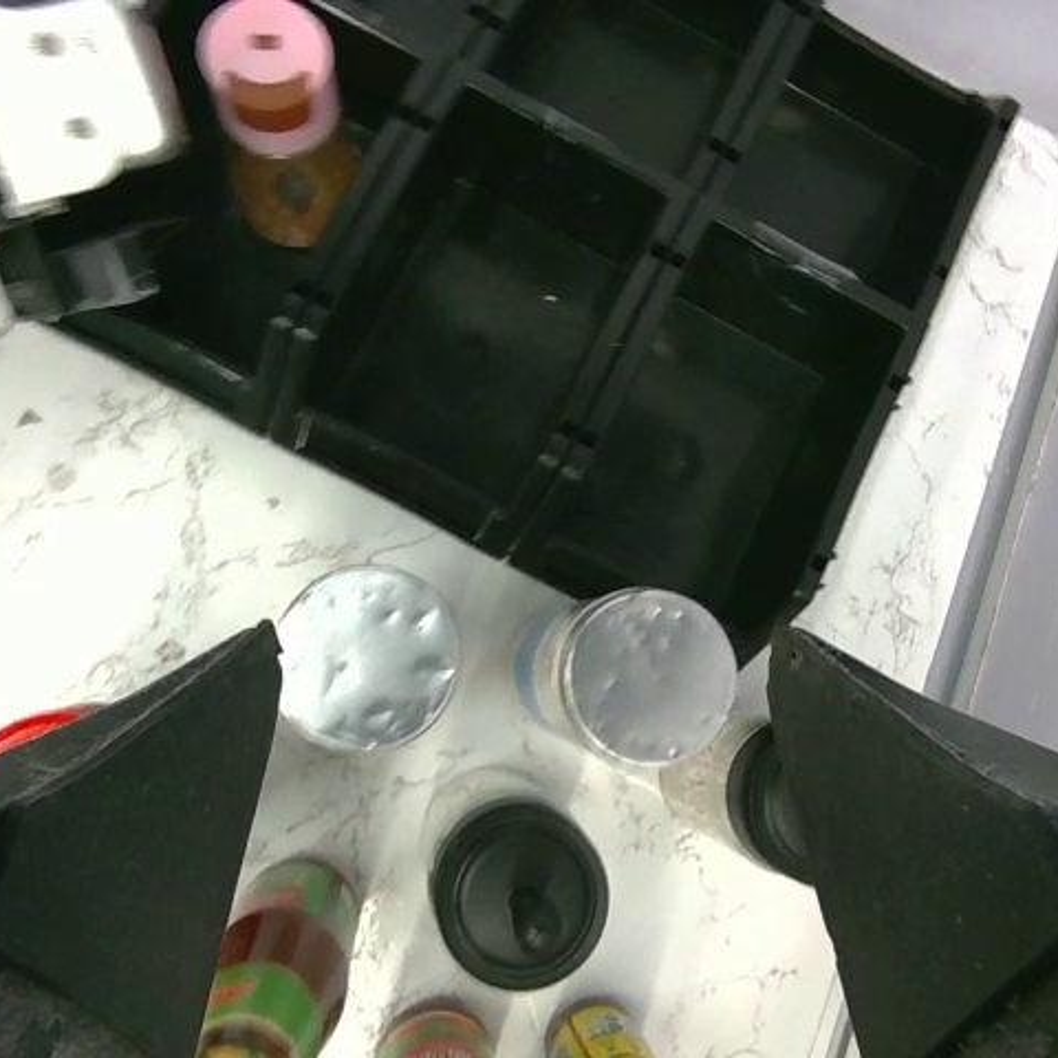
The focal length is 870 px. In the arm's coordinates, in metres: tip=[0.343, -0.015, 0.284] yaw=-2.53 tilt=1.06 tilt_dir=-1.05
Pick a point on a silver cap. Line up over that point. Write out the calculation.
Silver cap: pixel (369, 638)
Going straight down, the gripper lands at: (462, 669)
Gap right in the picture ~ -0.028 m
Gap up in the picture ~ 0.010 m
Picture right, in the arm's axes = (cos(yaw), sin(yaw)) = (cos(-2.53), sin(-2.53)) = (-0.819, -0.574)
Picture up, in the arm's axes = (-sin(yaw), cos(yaw)) = (0.574, -0.819)
Move = gap right * picture right + gap up * picture up = -0.028 * (-0.819, -0.574) + 0.010 * (0.574, -0.819) = (0.029, 0.008) m
Target = tip + move = (0.343, -0.015) + (0.029, 0.008) = (0.372, -0.007) m
Length of the move = sqrt(0.029**2 + 0.008**2) = 0.030 m
Lined up already (within 0.02 m)? 0.030 >= 0.02, so no
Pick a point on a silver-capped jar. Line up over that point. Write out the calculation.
Silver-capped jar: pixel (629, 673)
Going straight down, the gripper lands at: (462, 669)
Gap right in the picture ~ 0.052 m
Gap up in the picture ~ 0.000 m
Picture right, in the arm's axes = (cos(yaw), sin(yaw)) = (cos(-2.53), sin(-2.53)) = (-0.819, -0.574)
Picture up, in the arm's axes = (-sin(yaw), cos(yaw)) = (0.574, -0.819)
Move = gap right * picture right + gap up * picture up = 0.052 * (-0.819, -0.574) + 0.000 * (0.574, -0.819) = (-0.043, -0.030) m
Target = tip + move = (0.343, -0.015) + (-0.043, -0.030) = (0.300, -0.045) m
Length of the move = sqrt((-0.043)**2 + (-0.030)**2) = 0.052 m
Lined up already (within 0.02 m)? 0.052 >= 0.02, so no
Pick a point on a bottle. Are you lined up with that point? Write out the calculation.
Bottle: pixel (261, 49)
Going straight down, the gripper lands at: (462, 669)
Gap right in the picture ~ -0.075 m
Gap up in the picture ~ 0.227 m
Picture right, in the arm's axes = (cos(yaw), sin(yaw)) = (cos(-2.53), sin(-2.53)) = (-0.819, -0.574)
Picture up, in the arm's axes = (-sin(yaw), cos(yaw)) = (0.574, -0.819)
Move = gap right * picture right + gap up * picture up = -0.075 * (-0.819, -0.574) + 0.227 * (0.574, -0.819) = (0.192, -0.143) m
Target = tip + move = (0.343, -0.015) + (0.192, -0.143) = (0.535, -0.158) m
Length of the move = sqrt(0.192**2 + (-0.143)**2) = 0.239 m
Lined up (within 0.02 m)? 0.239 >= 0.02, so no
